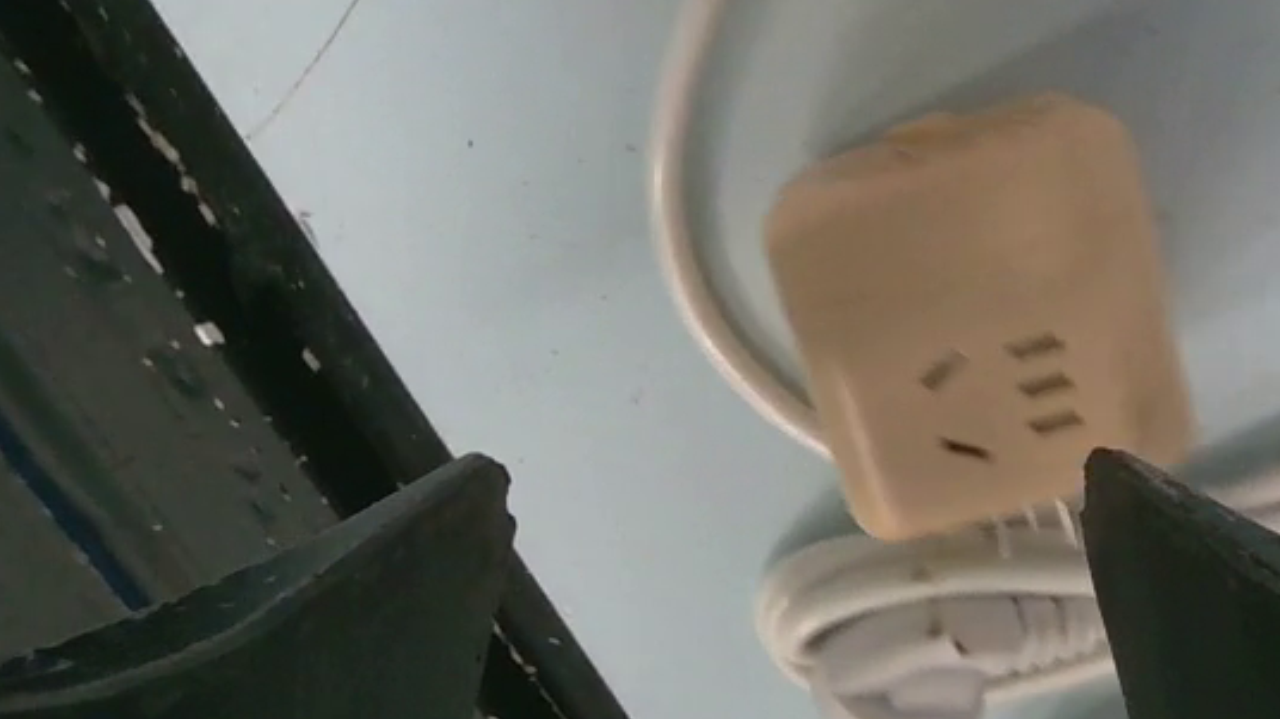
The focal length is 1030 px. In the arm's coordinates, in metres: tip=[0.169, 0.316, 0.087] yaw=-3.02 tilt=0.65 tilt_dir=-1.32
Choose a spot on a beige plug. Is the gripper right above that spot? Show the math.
Beige plug: pixel (961, 240)
Going straight down, the gripper lands at: (803, 430)
Gap right in the image ≈ 0.023 m
Gap up in the image ≈ 0.031 m
Image right, in the arm's axes = (cos(yaw), sin(yaw)) = (cos(-3.02), sin(-3.02)) = (-0.993, -0.121)
Image up, in the arm's axes = (-sin(yaw), cos(yaw)) = (0.121, -0.993)
Move = gap right · image right + gap up · image up = 0.023 · (-0.993, -0.121) + 0.031 · (0.121, -0.993) = (-0.019, -0.034) m
Goal = tip + move = (0.169, 0.316) + (-0.019, -0.034) = (0.150, 0.282) m
Distance to move = √((-0.019)² + (-0.034)²) = 0.039 m
Lined up (within 0.02 m)? 0.039 ≥ 0.02, so no
